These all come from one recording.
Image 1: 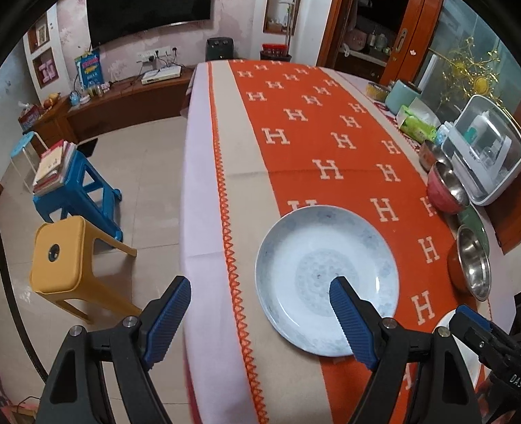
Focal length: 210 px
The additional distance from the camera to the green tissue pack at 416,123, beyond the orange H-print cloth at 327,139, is 6.0 centimetres.
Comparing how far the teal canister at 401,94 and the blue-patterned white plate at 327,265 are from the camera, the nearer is the blue-patterned white plate.
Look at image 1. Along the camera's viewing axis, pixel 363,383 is 16.3 centimetres out.
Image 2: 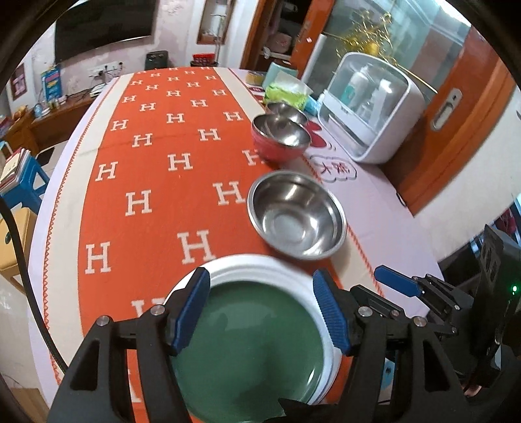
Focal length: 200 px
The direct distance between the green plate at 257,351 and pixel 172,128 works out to 44.5 centimetres.
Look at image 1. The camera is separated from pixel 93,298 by 52.7 centimetres.
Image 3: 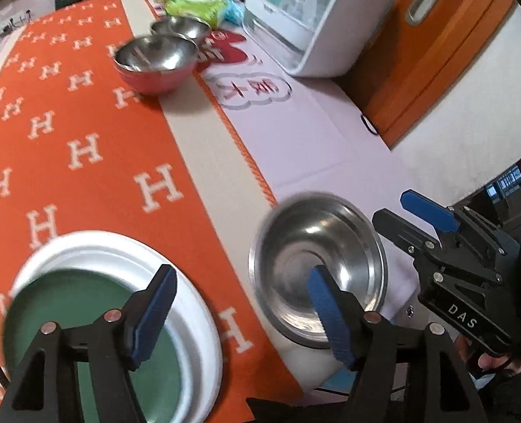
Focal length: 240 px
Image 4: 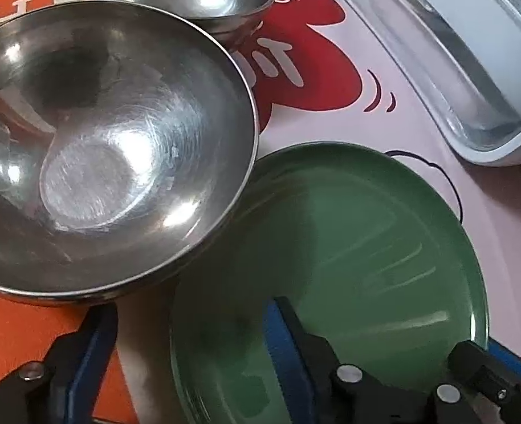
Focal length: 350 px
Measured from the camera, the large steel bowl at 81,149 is 12.1 centimetres away.
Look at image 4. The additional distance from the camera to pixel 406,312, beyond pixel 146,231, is 5.1 centimetres.
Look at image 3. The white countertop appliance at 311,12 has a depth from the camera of 28.4 centimetres.
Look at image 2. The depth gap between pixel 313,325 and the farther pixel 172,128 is 17.5 centimetres.
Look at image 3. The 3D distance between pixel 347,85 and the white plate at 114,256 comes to 52.3 centimetres.
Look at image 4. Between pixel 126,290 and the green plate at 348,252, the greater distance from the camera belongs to the green plate at 348,252.
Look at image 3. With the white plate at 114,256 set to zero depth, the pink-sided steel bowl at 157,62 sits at 9.0 centimetres.
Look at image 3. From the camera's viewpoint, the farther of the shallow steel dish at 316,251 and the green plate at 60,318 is the shallow steel dish.
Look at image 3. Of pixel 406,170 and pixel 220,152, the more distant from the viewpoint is pixel 406,170.
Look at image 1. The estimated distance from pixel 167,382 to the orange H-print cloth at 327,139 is 104.9 centimetres.
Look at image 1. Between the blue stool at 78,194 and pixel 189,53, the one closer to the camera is the blue stool at 78,194.
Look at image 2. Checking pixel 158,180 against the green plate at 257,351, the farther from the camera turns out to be pixel 158,180.
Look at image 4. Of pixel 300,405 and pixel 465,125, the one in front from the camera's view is pixel 300,405.
